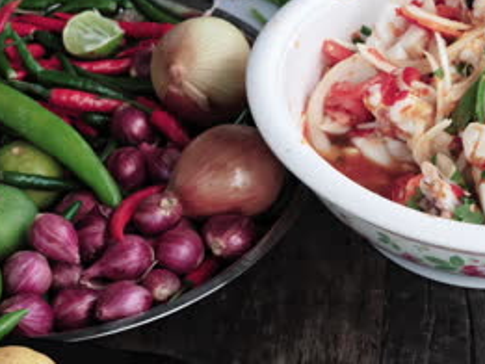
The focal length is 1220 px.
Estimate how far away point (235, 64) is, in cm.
81.0
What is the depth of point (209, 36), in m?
0.805
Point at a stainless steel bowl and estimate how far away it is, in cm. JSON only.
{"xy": [266, 220], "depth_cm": 76.7}
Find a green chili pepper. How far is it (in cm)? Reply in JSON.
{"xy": [41, 132], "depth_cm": 76.9}
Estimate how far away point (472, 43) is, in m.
0.739
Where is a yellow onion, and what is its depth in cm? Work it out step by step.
Position in the image: (201, 69)
Edge pixels: (201, 17), (203, 125)
Span in the image = √((203 - 201)² + (125 - 17)²) = 108 px
Physical span ≈ 7.1 cm
Depth = focal length × physical span / span in the image = 1220 × 7.1 / 108 = 80.2 cm
